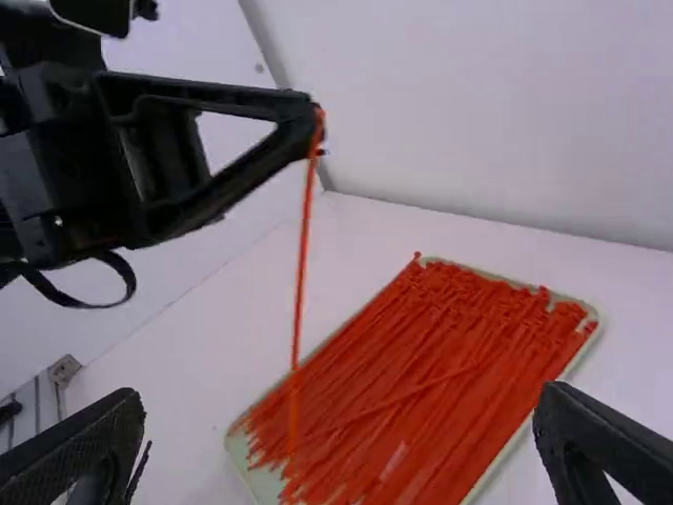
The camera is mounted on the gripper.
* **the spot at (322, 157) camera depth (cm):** 95
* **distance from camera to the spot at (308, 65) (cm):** 79
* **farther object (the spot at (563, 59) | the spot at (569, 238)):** spot at (569, 238)
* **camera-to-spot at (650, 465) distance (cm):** 6
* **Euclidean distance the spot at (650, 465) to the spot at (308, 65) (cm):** 84
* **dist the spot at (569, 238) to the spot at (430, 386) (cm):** 29
